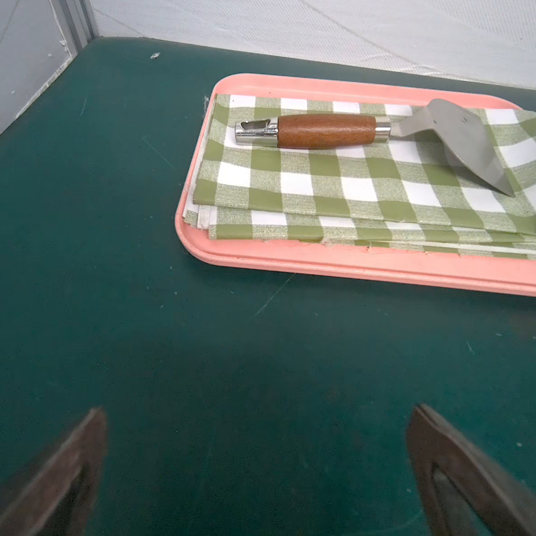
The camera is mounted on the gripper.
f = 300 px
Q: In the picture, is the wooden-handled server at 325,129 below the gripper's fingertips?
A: No.
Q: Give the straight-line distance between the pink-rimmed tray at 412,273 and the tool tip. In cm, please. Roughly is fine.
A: Approximately 14 cm.
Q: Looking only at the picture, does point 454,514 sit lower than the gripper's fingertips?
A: Yes.
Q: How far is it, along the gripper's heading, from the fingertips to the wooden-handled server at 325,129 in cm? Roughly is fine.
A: Still 19 cm.
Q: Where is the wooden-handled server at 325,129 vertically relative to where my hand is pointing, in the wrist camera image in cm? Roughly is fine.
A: A correction of 6 cm up.
